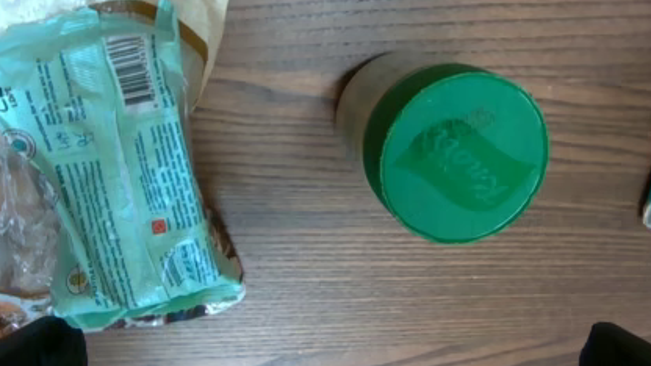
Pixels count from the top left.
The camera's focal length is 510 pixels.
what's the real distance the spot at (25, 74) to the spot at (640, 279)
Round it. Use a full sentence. The 3D distance between the spot at (25, 74) and the spot at (640, 279) comes to 36 cm.
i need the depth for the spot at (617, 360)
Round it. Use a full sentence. Looking through the camera, the spot at (617, 360) is about 9 cm away.
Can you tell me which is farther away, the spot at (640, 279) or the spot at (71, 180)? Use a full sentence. Comparing the spot at (71, 180) and the spot at (640, 279), the more distant object is the spot at (640, 279).
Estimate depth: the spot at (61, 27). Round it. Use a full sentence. The depth at the spot at (61, 27) is 18 cm.
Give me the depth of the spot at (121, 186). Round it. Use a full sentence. From the lens, the spot at (121, 186) is about 19 cm away.
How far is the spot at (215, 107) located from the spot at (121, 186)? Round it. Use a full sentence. The Euclidean distance from the spot at (215, 107) to the spot at (121, 186) measures 7 cm.
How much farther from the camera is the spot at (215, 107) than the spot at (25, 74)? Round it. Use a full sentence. Relative to the camera, the spot at (215, 107) is deeper than the spot at (25, 74) by 7 cm.
